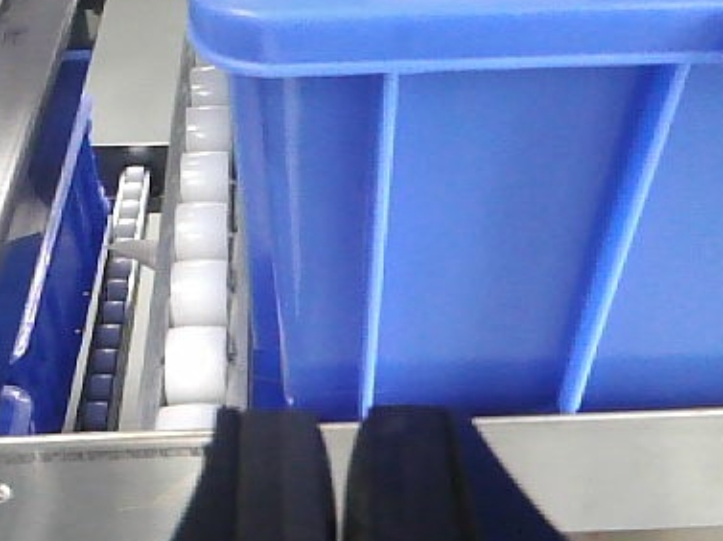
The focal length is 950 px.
depth at the surface at (56, 501) = 32 centimeters
camera depth of the surface at (432, 367) = 31 centimeters
nearer item, the surface at (175, 505) vs the surface at (693, 8) = the surface at (693, 8)
distance camera to the surface at (545, 16) = 20 centimeters
proximity winner the surface at (702, 317) vs the surface at (188, 208) = the surface at (702, 317)
